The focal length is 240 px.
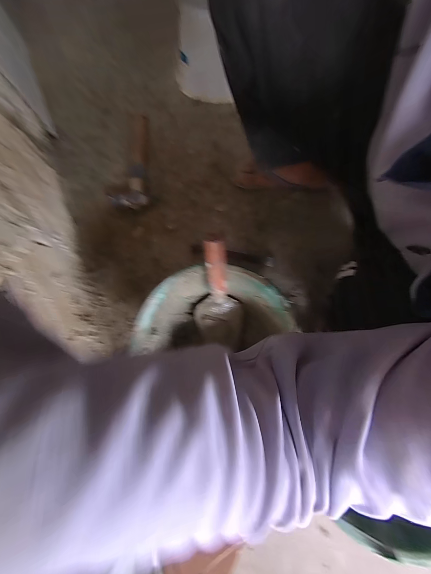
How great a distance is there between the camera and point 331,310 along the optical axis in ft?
1.762

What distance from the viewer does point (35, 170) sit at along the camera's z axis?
1.700ft

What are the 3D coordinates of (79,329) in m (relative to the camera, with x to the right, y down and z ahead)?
(-0.249, 0.078, 0.443)

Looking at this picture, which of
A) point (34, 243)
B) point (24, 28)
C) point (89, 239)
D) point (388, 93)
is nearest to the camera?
point (388, 93)

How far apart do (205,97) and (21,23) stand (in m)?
0.628

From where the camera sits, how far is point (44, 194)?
1.682ft

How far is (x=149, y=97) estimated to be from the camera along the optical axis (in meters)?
0.716

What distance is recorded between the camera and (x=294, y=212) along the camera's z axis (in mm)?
630

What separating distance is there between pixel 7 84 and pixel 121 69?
337mm

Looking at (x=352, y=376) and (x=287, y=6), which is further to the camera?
(x=287, y=6)

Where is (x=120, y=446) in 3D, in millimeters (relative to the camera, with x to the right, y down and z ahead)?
(-28, 46, 70)

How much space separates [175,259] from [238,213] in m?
0.203

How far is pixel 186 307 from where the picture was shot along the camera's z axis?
1.642ft

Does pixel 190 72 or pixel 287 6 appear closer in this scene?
pixel 287 6

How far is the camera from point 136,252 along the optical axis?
60.4 cm

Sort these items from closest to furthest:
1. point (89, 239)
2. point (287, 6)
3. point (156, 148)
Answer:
1. point (287, 6)
2. point (89, 239)
3. point (156, 148)

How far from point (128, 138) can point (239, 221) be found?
391 millimetres

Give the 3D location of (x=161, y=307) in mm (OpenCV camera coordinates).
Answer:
(-95, 36, 427)

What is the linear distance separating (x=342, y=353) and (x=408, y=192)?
0.477 ft

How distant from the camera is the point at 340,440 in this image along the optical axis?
0.118 metres

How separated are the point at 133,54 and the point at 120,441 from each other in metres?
1.061

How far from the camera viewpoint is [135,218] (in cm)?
62.5
